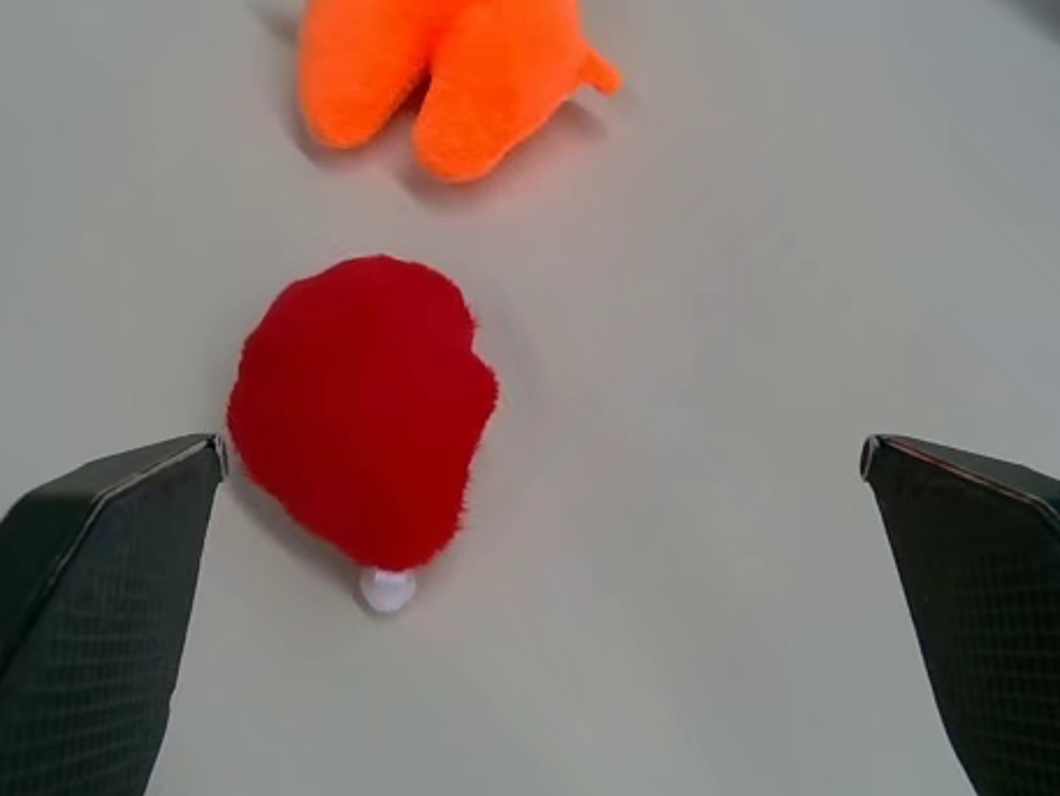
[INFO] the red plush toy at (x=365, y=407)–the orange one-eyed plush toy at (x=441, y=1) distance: 5.3in.
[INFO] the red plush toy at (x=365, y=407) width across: 2.6in.
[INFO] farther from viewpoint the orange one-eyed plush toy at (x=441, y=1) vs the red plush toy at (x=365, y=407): The orange one-eyed plush toy.
